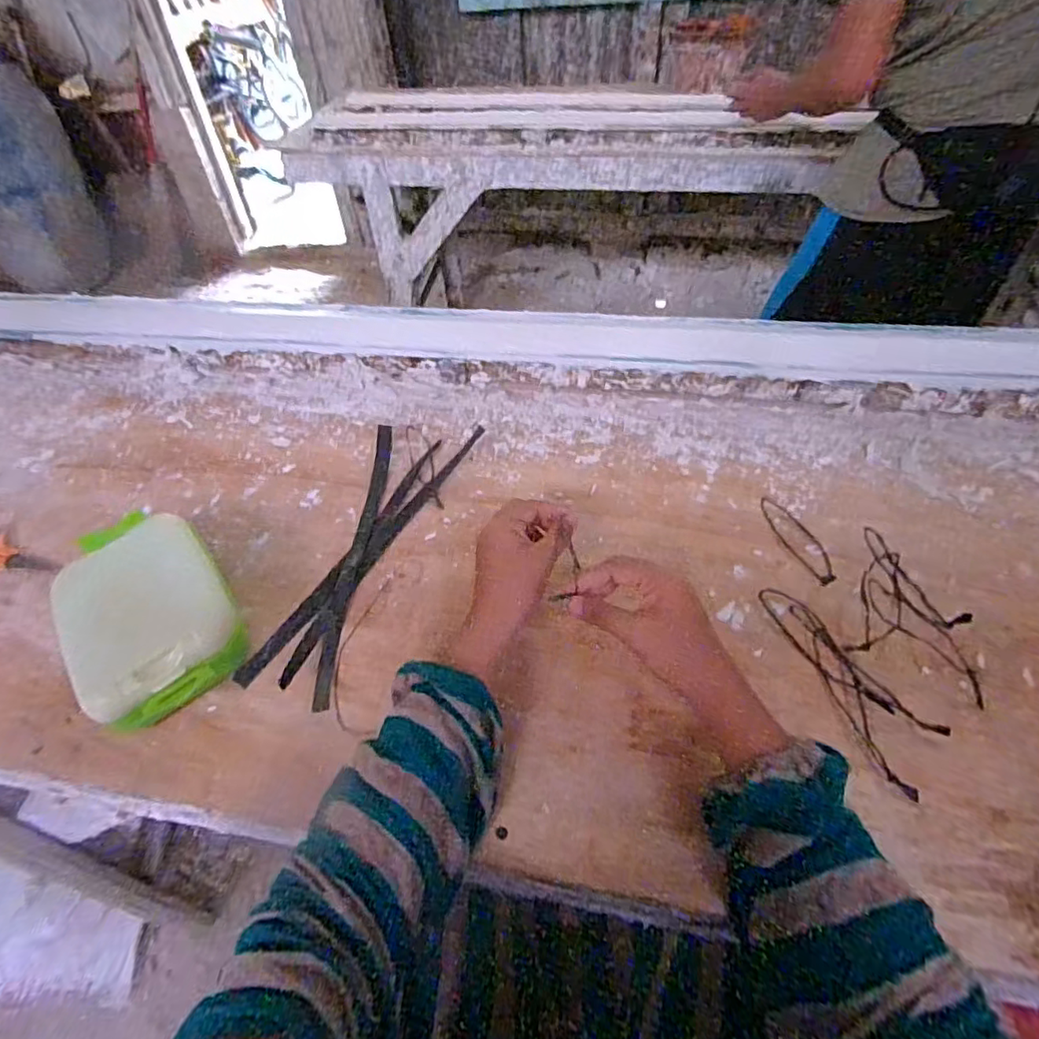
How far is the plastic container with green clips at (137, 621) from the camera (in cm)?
49.4
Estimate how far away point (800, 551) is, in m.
0.540
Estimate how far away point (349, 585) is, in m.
0.554
